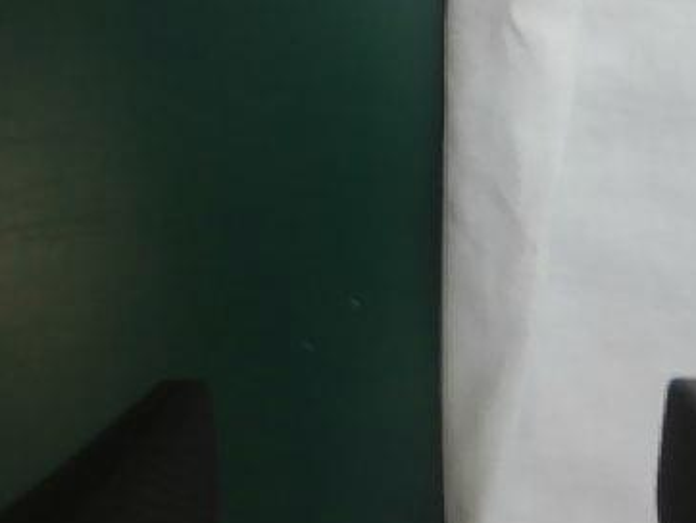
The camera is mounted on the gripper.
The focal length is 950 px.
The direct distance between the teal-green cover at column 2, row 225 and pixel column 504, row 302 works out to 0.10 metres.
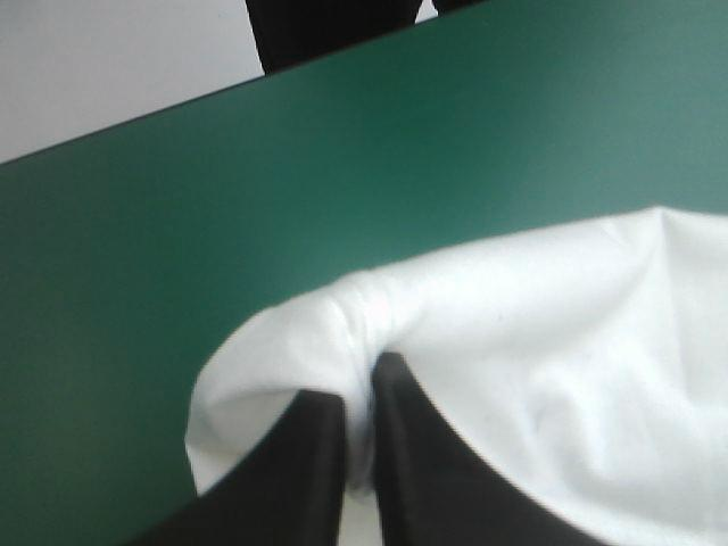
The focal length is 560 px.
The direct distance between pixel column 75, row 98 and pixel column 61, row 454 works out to 1.68 metres.
